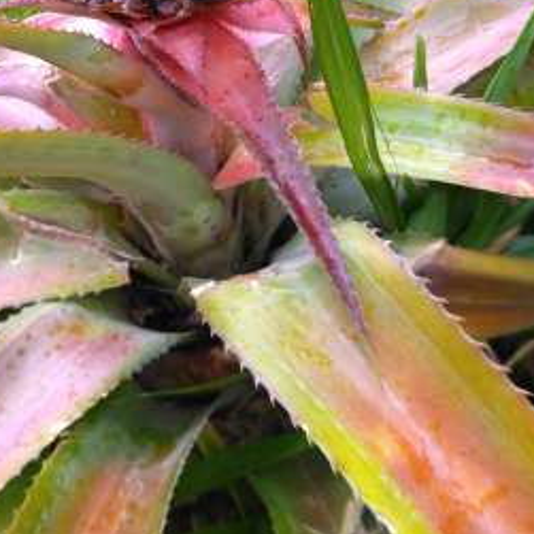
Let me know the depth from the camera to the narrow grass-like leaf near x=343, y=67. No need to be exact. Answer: 55 centimeters
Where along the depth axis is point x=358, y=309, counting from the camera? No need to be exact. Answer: 52 centimeters
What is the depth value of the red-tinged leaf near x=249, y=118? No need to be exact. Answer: 56 centimeters
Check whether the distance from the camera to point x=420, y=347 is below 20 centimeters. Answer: no
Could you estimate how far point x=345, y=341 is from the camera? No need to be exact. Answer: 53 centimeters
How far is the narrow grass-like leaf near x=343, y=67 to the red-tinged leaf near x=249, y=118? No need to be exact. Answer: 3 centimeters
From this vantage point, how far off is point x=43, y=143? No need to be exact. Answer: 54 centimeters
